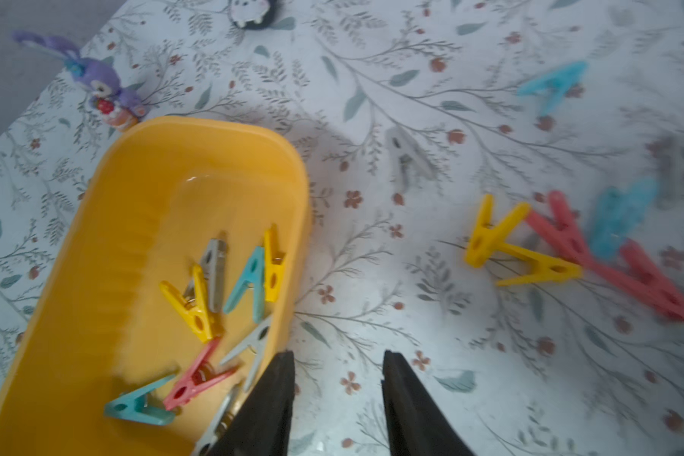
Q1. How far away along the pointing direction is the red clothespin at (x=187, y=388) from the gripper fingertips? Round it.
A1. 6 centimeters in the pointing direction.

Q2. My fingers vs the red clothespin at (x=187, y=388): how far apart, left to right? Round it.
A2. Close to 11 centimeters to the left.

